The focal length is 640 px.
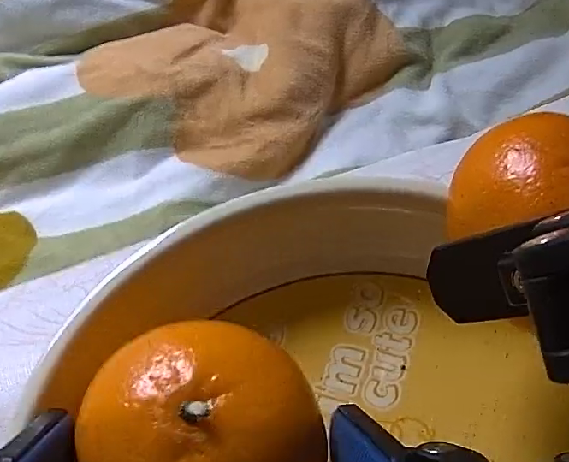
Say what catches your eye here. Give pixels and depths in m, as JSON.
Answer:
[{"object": "mandarin", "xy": [200, 441], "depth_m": 0.129}, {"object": "white bowl", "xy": [264, 218], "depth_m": 0.195}]

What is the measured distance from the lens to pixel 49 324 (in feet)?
0.721

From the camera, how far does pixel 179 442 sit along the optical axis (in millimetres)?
128

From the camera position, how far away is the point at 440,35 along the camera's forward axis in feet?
1.925

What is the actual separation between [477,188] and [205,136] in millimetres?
375

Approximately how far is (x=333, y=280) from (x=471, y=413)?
0.203ft

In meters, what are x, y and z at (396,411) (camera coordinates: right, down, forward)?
(0.035, 0.054, 0.185)

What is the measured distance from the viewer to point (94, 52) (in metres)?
0.549

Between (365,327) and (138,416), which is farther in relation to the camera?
(365,327)

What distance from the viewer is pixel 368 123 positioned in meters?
0.529

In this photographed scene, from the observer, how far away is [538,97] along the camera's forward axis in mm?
523

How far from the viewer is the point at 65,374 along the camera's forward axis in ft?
0.530

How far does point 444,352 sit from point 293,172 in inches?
12.48

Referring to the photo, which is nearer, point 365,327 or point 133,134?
point 365,327

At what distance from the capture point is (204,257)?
0.190 m

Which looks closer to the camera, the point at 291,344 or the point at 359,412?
the point at 359,412

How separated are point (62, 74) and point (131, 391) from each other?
459 millimetres

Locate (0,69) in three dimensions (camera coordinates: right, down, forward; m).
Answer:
(-0.263, -0.157, 0.547)
